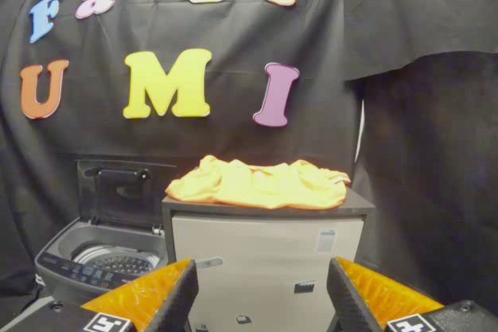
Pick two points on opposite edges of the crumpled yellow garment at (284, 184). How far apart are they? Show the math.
Actual size ≈ 34.3 cm
Opposite edges: (175, 179), (347, 187)
Apparent size = √((347 - 175)² + (187 - 179)²) = 172 px
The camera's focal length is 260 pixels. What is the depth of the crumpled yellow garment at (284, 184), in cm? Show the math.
Distance = focal length · actual size / apparent size = 260 · 34.3 / 172 = 51.8 cm
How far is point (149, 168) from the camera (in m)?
0.672
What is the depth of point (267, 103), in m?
1.001
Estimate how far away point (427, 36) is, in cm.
46.9
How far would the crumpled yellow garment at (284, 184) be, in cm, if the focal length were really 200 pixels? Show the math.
Distance = focal length · actual size / apparent size = 200 · 34.3 / 172 = 39.9 cm
